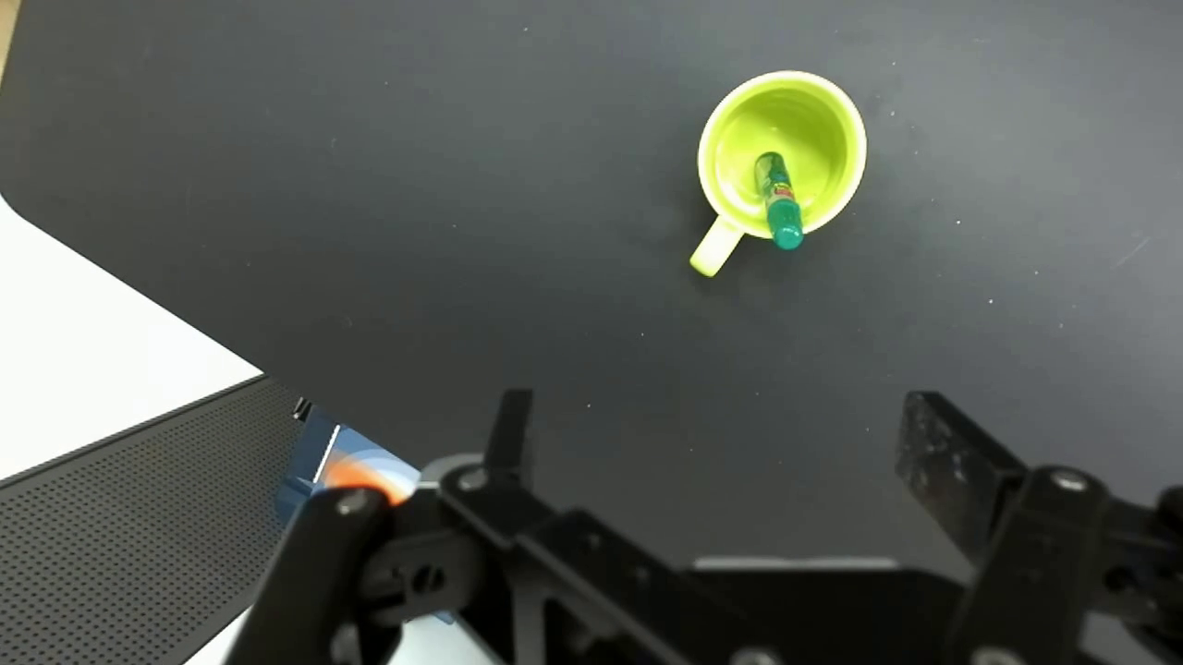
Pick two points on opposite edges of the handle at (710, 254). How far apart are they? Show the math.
Actual size ~ 3.3 cm
Endpoints: (699, 271), (731, 224)
Size in the image = sqrt((731 - 699)**2 + (271 - 224)**2) = 57 px
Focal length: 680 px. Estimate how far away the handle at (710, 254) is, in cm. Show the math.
Depth = focal length * actual size / size in the image = 680 * 3.3 / 57 = 39.4 cm
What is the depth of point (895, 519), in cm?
49.4
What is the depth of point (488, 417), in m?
0.54
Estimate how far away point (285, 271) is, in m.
0.54
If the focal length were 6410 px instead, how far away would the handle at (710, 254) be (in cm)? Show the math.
Depth = focal length * actual size / size in the image = 6410 * 3.3 / 57 = 371.1 cm
